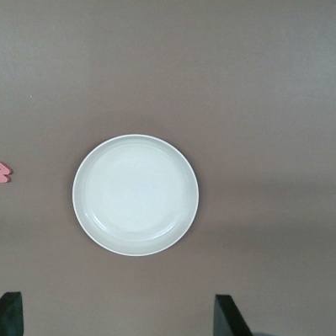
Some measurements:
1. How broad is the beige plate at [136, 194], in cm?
19.9 centimetres
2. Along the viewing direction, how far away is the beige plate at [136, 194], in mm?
532 millimetres
